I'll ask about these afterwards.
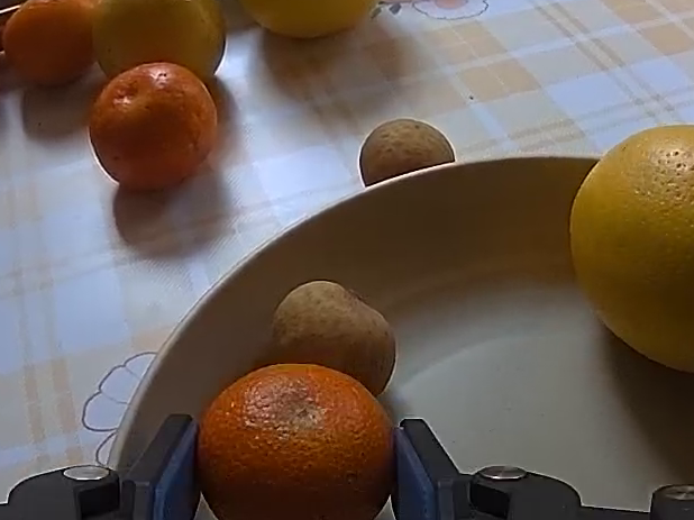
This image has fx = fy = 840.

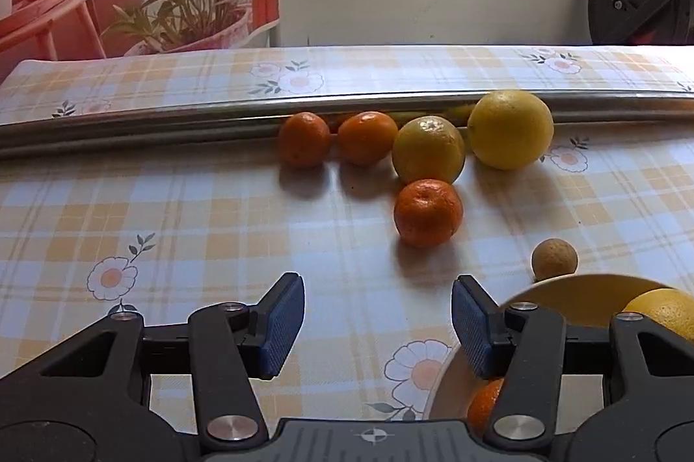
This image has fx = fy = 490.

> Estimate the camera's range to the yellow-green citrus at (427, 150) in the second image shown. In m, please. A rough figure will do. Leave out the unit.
0.29
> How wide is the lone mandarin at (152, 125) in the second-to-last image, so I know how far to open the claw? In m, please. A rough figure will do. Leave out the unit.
0.04
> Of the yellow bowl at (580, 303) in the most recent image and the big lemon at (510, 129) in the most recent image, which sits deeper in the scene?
big lemon
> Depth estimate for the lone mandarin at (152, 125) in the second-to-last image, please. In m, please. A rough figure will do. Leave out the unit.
0.24
